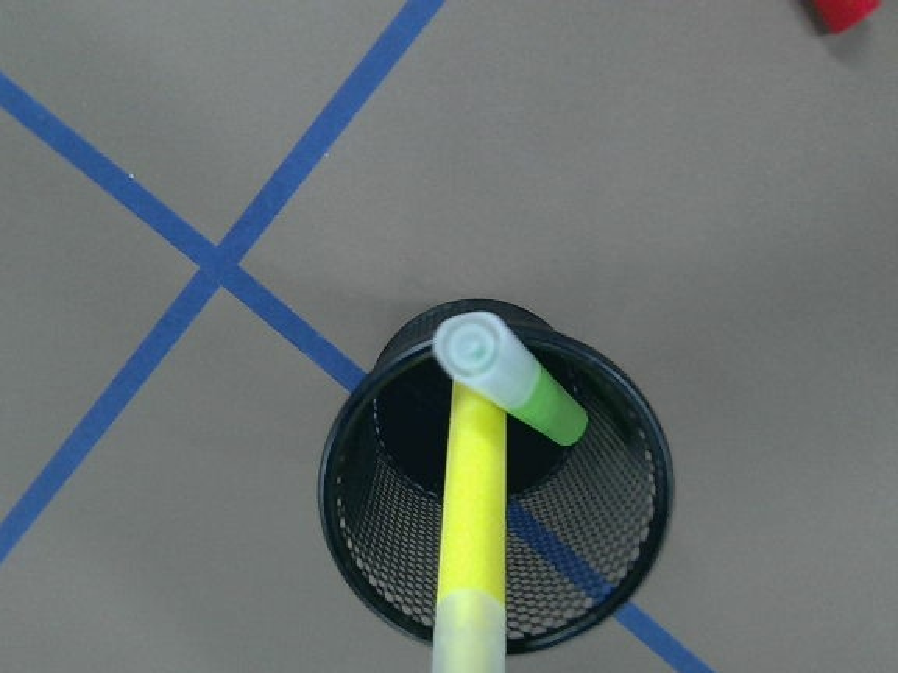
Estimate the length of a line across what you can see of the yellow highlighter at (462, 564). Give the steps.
Actual span ≈ 1.3 cm
Endpoints: (440, 564), (504, 565)
Span in pixels = √((504 - 440)² + (565 - 564)²) = 64 px
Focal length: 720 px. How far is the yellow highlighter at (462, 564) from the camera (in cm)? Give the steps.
Depth = focal length × actual span / span in pixels = 720 × 1.3 / 64 = 14.6 cm
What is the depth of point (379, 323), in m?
0.269
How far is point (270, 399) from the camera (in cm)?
27.8
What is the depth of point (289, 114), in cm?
25.6
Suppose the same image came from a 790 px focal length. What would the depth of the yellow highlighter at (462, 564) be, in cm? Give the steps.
Depth = focal length × actual span / span in pixels = 790 × 1.3 / 64 = 16.0 cm
